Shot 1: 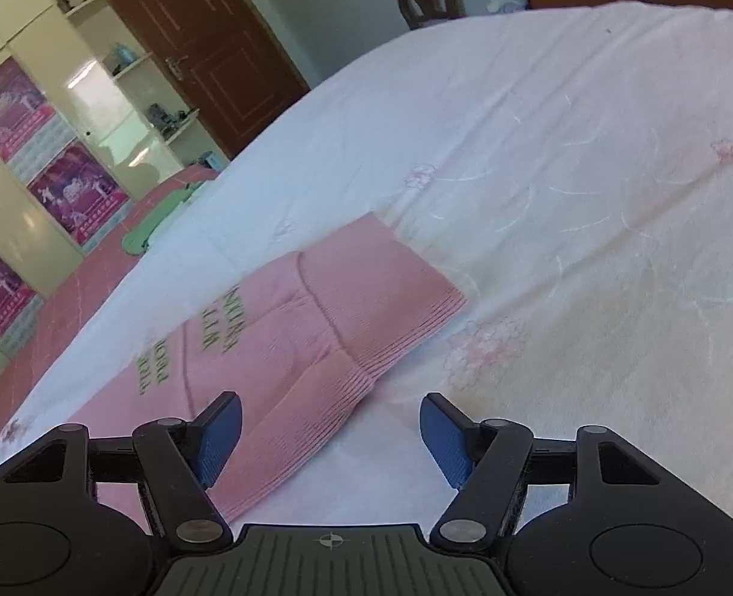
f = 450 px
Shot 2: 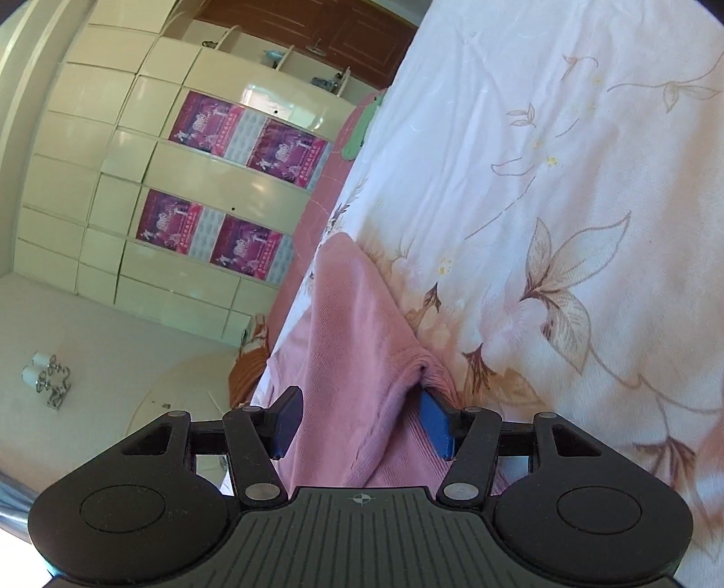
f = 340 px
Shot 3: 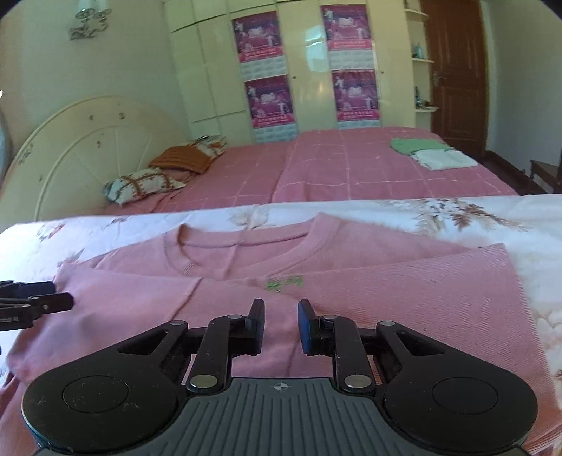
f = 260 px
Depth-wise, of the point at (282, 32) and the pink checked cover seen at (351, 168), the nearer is the pink checked cover seen at (351, 168).
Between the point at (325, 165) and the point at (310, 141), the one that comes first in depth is the point at (325, 165).
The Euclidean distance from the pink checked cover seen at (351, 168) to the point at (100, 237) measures 939mm.
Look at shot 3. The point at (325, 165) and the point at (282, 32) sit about 1479mm from each other.
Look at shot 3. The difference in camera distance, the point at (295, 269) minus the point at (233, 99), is -1780mm.
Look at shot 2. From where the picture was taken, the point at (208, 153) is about 1936mm away.
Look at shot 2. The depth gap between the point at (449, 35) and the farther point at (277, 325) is 1568mm.
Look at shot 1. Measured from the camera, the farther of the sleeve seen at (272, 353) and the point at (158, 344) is the point at (158, 344).
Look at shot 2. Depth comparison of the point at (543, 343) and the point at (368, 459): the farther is the point at (368, 459).
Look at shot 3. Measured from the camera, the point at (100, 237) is 348mm away.
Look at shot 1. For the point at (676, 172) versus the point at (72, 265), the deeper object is the point at (72, 265).
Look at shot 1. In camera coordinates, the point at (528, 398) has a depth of 136mm.
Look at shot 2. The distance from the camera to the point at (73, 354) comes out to 1526mm.
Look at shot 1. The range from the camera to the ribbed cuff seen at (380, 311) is 189mm.
